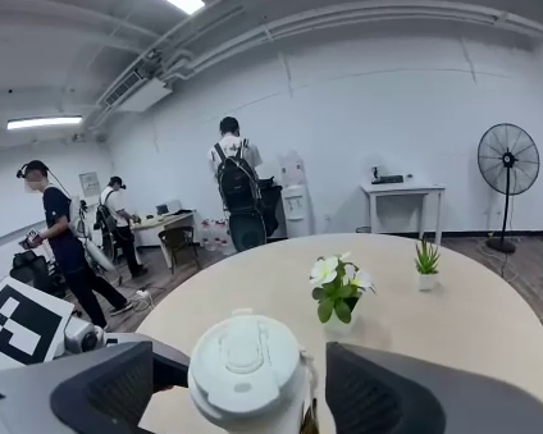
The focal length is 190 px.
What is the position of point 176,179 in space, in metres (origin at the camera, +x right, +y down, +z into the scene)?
(-1.670, -0.713, 3.205)

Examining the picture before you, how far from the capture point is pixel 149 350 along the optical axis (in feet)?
0.197

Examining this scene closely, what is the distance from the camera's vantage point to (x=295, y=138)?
256.5 centimetres

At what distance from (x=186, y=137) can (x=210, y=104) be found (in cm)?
67.7

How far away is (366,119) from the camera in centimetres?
228.4

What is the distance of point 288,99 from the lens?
2.469 meters

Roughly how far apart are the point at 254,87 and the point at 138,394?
3133mm

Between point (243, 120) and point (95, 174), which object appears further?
point (95, 174)

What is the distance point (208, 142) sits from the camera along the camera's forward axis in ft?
9.533

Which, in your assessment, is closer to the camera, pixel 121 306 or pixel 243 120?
pixel 121 306

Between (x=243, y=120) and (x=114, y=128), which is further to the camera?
(x=114, y=128)

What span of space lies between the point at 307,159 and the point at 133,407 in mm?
2726

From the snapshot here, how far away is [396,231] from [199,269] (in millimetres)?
2719

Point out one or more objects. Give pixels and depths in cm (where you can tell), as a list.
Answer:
- white screw lid (247, 369): 9.0 cm
- standing fan (507, 160)

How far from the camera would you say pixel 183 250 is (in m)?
3.016

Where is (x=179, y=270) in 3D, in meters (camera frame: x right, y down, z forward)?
(-1.326, 0.767, 2.528)

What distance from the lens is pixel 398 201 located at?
2.336m

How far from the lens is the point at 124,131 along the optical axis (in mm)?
3346
